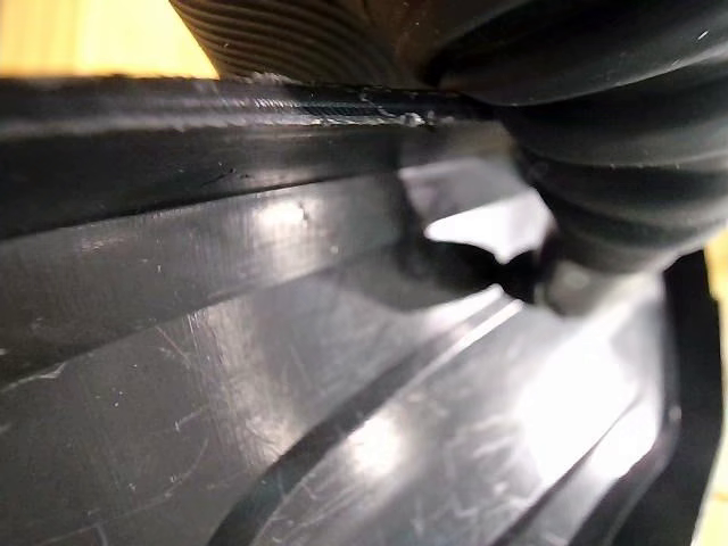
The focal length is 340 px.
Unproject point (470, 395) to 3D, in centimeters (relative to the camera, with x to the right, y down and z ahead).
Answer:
(3.0, 3.4, 10.5)

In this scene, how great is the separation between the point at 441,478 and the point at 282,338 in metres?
0.062

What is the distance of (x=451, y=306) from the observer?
104mm

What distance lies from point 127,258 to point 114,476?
3.9 cm

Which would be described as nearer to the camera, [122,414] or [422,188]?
[122,414]

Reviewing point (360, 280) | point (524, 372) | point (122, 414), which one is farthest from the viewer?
point (524, 372)

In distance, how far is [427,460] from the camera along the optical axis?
96 millimetres

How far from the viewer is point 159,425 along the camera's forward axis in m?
0.065

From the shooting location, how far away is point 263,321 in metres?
0.074

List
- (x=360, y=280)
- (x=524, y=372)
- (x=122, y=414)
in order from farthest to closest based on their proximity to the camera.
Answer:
1. (x=524, y=372)
2. (x=360, y=280)
3. (x=122, y=414)

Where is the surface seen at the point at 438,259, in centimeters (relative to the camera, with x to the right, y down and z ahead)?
(1.9, -0.7, 10.1)

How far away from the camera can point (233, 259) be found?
0.069 m

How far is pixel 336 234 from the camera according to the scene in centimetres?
8.1

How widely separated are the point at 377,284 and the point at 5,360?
7.0 cm

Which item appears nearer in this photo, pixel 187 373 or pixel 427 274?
pixel 187 373

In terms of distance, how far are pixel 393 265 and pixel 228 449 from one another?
0.057 meters

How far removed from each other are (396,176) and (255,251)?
41mm

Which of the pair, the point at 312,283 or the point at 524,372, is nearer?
the point at 312,283

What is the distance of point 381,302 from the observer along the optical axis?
0.296ft

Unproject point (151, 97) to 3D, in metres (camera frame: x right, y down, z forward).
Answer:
(-0.026, -0.022, 0.040)

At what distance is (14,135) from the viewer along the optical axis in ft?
0.113

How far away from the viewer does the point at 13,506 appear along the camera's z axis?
0.176 feet
